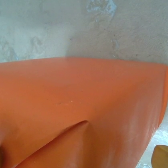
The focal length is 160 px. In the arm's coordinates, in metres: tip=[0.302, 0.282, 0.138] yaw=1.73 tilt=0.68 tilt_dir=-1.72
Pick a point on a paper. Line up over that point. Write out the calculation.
Paper: pixel (69, 108)
Where the gripper would land: (77, 152)
Error right in the image ≈ 0.007 m, after correcting for the viewing angle (in raw pixels, the point is left of the landing spot)
Error up in the image ≈ 0.033 m
Image right, in the arm's axes = (cos(yaw), sin(yaw)) = (cos(1.73), sin(1.73)) = (-0.159, 0.987)
Image up, in the arm's axes = (-sin(yaw), cos(yaw)) = (-0.987, -0.159)
Move = error right × image right + error up × image up = 0.007 × (-0.159, 0.987) + 0.033 × (-0.987, -0.159) = (-0.034, 0.002) m
Goal = tip + move = (0.302, 0.282) + (-0.034, 0.002) = (0.268, 0.284) m
Length of the move = √((-0.034)² + 0.002²) = 0.034 m
Lined up to begin with (within 0.02 m)? 0.034 ≥ 0.02, so no
